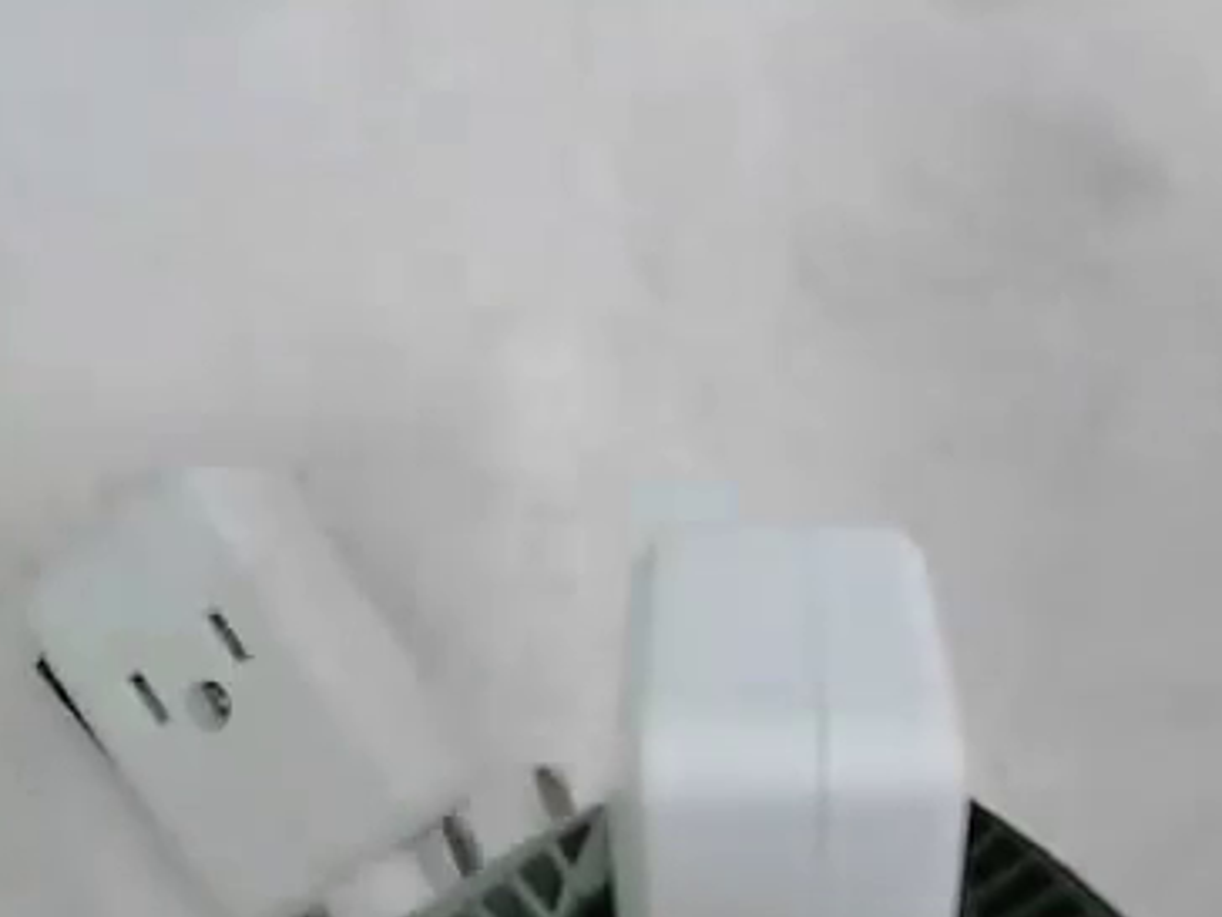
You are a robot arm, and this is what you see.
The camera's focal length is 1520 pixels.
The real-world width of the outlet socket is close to three centimetres.
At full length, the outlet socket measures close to five centimetres.
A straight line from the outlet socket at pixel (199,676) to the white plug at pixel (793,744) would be nine centimetres long.
